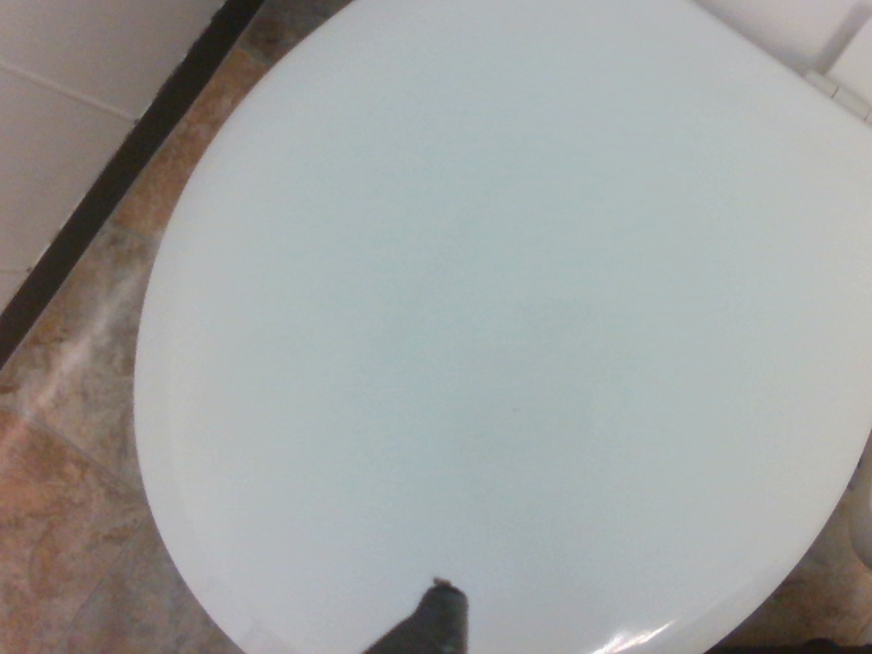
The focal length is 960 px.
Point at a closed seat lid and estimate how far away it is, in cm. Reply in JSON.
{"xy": [523, 306], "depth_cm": 38.5}
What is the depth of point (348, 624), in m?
0.372
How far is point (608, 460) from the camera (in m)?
0.379
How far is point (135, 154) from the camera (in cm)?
74.9
